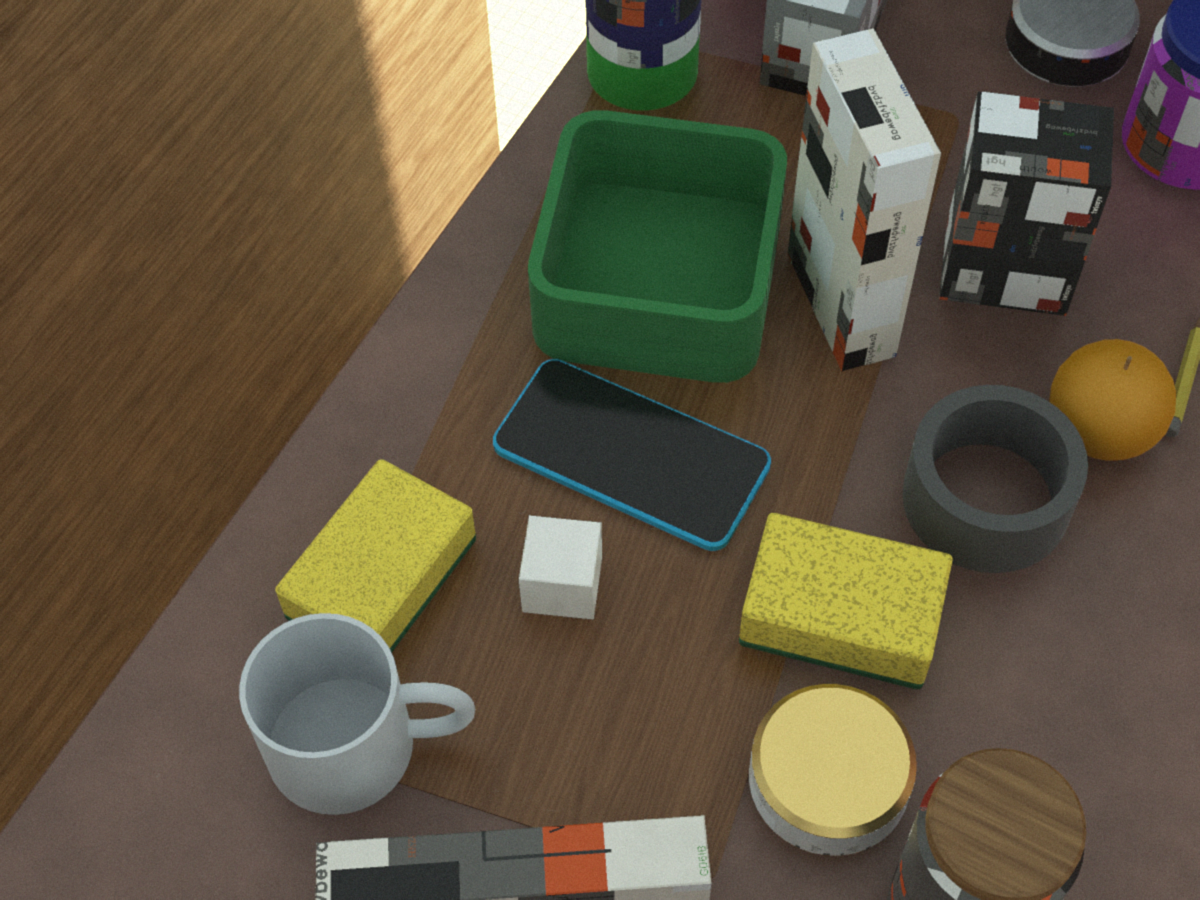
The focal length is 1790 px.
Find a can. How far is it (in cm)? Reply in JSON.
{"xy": [1072, 39], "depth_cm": 119.3}
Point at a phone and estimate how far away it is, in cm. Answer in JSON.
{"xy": [633, 454], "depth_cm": 105.5}
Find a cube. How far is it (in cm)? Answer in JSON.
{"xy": [561, 567], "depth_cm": 97.9}
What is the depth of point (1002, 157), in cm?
102.2
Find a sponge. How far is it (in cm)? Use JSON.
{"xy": [845, 600], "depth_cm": 96.8}
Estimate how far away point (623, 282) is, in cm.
112.9
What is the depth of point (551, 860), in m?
0.886
